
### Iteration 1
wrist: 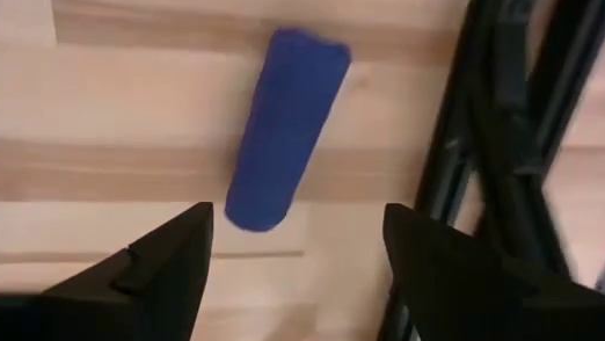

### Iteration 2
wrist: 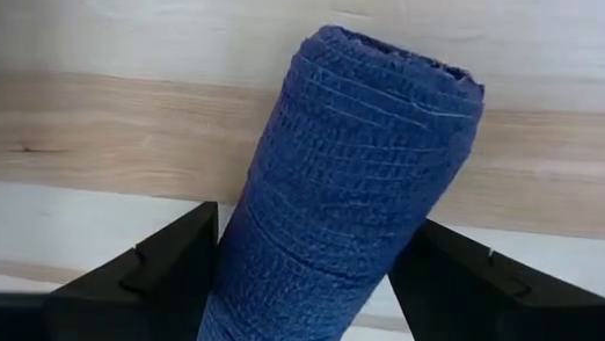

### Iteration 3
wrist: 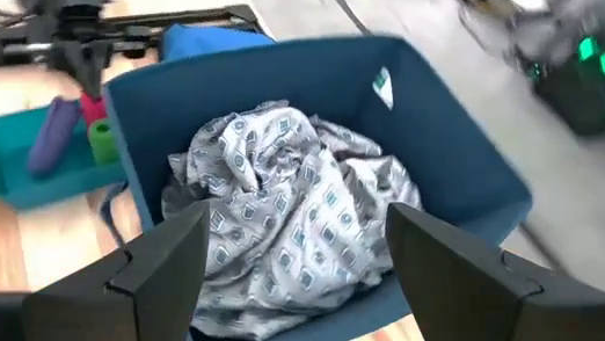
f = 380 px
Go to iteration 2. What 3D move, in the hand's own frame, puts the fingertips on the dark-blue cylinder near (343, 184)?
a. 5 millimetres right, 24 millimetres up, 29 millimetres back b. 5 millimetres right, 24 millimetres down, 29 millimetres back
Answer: a. 5 millimetres right, 24 millimetres up, 29 millimetres back
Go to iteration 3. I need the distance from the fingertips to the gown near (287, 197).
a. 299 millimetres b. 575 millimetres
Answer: a. 299 millimetres
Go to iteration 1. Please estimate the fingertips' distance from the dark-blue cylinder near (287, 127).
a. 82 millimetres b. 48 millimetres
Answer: a. 82 millimetres
